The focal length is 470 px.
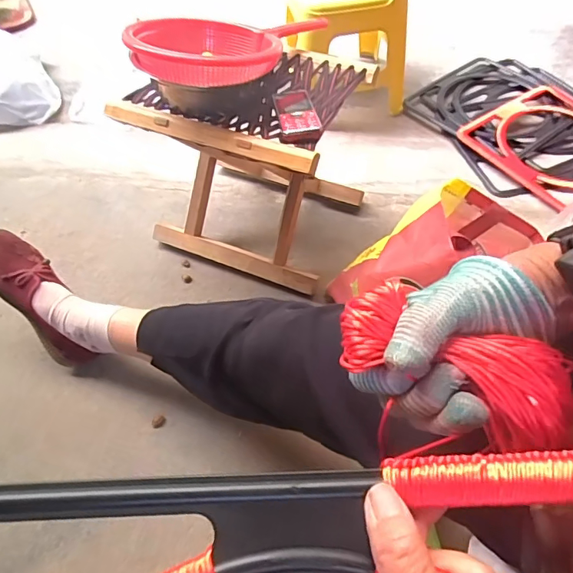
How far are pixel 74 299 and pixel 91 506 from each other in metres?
0.568

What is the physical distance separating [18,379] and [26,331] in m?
0.090

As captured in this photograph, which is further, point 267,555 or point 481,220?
point 481,220

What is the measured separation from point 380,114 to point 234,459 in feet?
3.001

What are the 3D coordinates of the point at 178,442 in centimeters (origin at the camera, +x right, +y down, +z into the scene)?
(-17.0, 24.6, 73.5)

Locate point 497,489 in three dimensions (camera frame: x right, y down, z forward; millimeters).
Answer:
(100, 96, 221)

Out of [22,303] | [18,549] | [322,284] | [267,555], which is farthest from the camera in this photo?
[322,284]

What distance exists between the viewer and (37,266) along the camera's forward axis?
0.729 metres

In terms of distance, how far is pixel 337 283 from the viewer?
0.802m

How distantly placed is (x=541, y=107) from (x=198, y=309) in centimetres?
100.9

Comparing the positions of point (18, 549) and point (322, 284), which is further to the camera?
point (322, 284)

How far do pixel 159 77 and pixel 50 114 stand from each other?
0.743 m

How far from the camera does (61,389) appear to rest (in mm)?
758

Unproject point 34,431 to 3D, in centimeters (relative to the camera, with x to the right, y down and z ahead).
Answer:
(-39.2, 22.6, 73.0)

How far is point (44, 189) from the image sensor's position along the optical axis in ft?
3.358

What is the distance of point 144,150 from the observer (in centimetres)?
109.8

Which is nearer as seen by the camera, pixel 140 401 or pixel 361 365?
pixel 361 365

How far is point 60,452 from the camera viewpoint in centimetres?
72.0

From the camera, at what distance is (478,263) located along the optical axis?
28.8 cm

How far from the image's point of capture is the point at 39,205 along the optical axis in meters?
1.000

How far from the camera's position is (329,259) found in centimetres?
91.9

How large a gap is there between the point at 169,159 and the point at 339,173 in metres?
0.414

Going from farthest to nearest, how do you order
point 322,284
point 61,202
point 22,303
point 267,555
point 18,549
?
point 61,202 → point 322,284 → point 22,303 → point 18,549 → point 267,555
